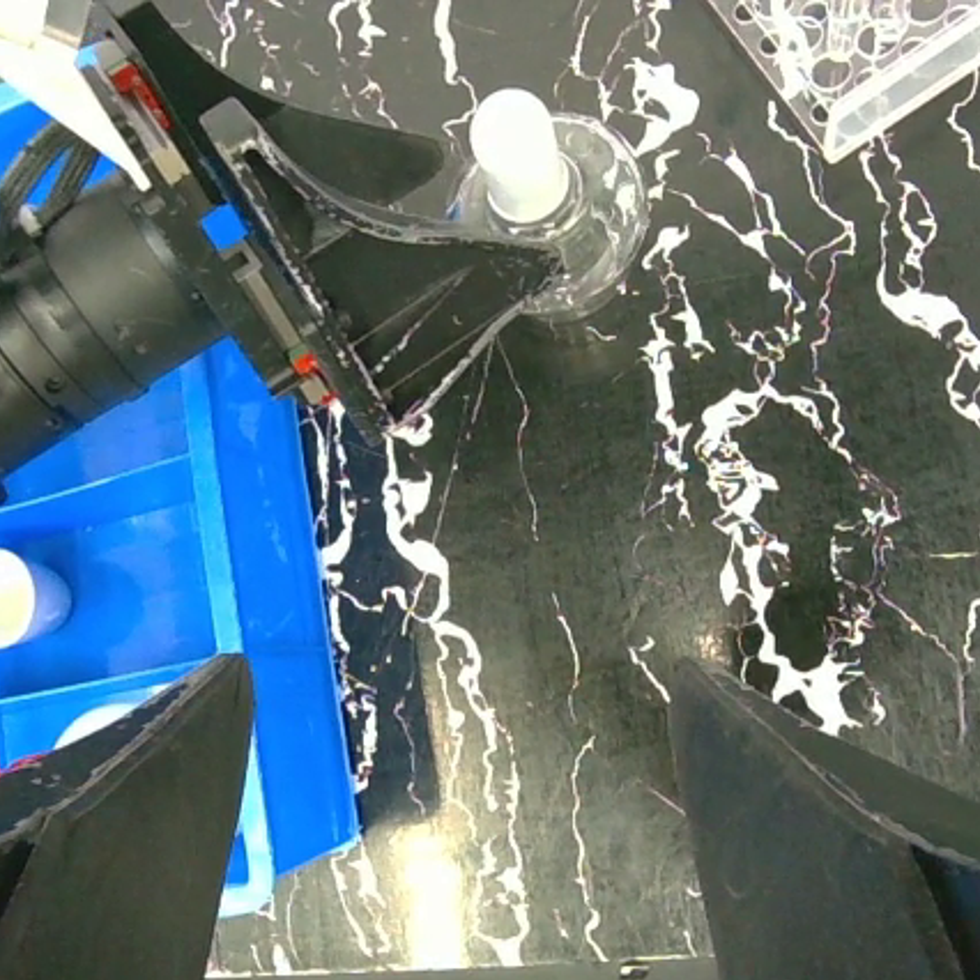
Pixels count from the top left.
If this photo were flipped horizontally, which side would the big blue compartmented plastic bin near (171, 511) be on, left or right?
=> right
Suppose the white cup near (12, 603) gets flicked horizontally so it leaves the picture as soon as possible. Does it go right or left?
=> left
